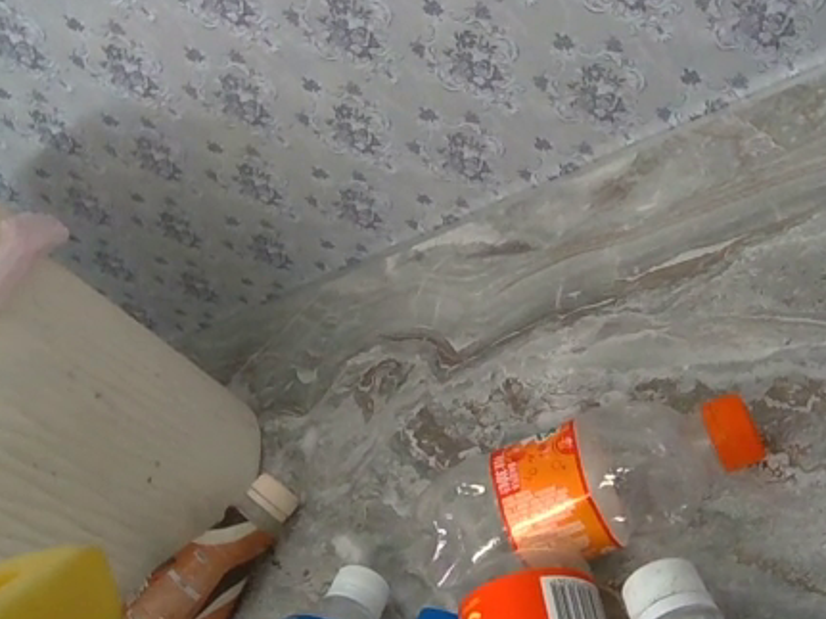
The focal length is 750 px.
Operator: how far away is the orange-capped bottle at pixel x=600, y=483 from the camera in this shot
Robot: 308 millimeters.
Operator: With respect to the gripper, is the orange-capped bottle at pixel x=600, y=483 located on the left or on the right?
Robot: Right.
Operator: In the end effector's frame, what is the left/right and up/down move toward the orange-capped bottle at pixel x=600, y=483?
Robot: Right 51 millimeters; down 131 millimeters.
